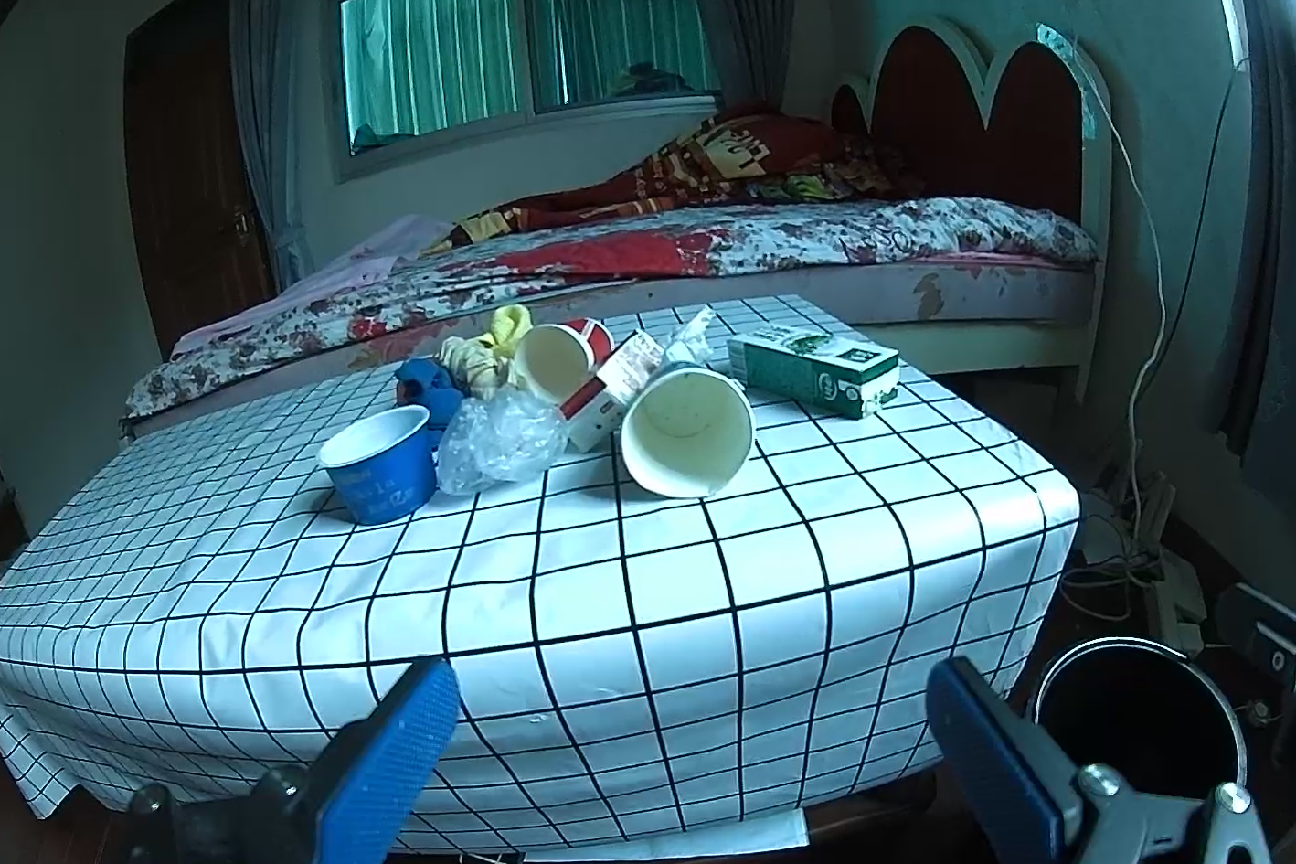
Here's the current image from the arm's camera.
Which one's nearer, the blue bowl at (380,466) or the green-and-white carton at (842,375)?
The blue bowl.
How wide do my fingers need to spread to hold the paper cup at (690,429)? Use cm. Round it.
Around 7 cm.
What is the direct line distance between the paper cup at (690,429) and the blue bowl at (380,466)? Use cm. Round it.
Around 19 cm.
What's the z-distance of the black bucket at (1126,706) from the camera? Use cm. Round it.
Around 40 cm.
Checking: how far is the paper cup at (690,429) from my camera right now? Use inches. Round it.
Around 12 in.
